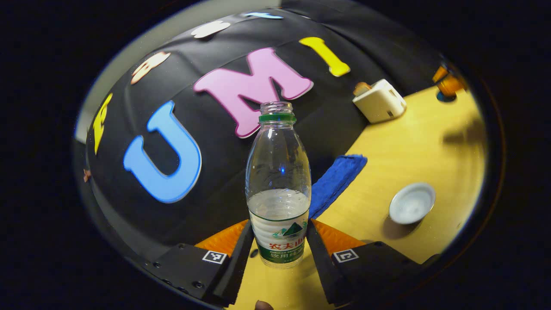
[INFO] Euclidean the spot at (316, 96)–the spot at (300, 199) (centimeters): 50.0
[INFO] point-to-point distance the spot at (369, 80)–the spot at (270, 170) (centimeters): 87.2
[INFO] viewer distance to the spot at (203, 183) (centimeters): 39.5
[INFO] which farther the spot at (270, 170) or the spot at (316, 96): spot at (316, 96)
[INFO] which nearer the spot at (300, 199) or the spot at (369, 80): spot at (300, 199)
[INFO] the spot at (203, 183)–the spot at (166, 199) distance (centimeters): 16.8
[INFO] the spot at (236, 138) camera depth (centimeters): 40.9
[INFO] camera depth of the spot at (166, 199) (centimeters): 34.4
